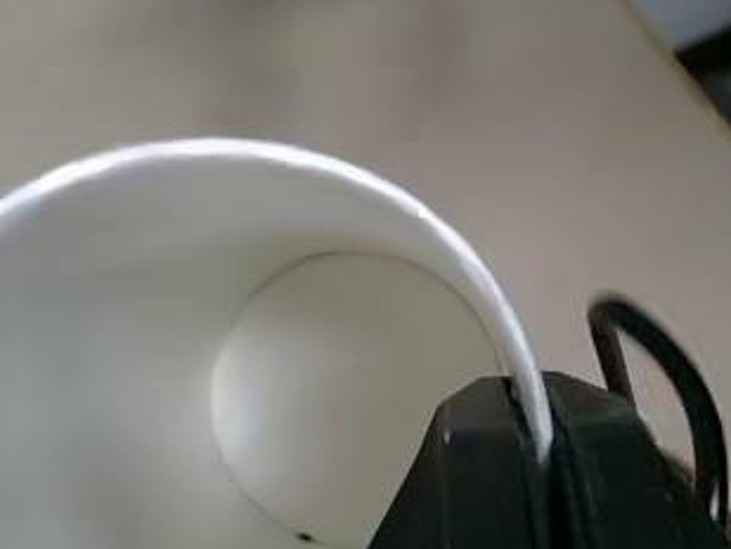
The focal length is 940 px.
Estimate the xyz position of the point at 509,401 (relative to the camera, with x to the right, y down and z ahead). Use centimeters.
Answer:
(1.3, 1.1, 8.2)

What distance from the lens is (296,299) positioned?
0.476ft

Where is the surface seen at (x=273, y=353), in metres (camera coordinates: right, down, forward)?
(-0.014, 0.013, 0.149)

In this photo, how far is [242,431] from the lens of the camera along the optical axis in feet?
0.498

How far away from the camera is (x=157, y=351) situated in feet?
0.444

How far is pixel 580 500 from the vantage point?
0.222 feet

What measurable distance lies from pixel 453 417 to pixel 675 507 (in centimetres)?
1.9

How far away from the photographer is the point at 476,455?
7.2cm

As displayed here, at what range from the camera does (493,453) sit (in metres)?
0.072

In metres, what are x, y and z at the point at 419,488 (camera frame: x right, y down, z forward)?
(0.004, 0.017, 0.071)

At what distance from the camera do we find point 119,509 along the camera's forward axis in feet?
0.421

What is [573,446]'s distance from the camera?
72 millimetres

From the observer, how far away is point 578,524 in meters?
0.066

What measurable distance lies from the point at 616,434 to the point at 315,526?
8.3 centimetres
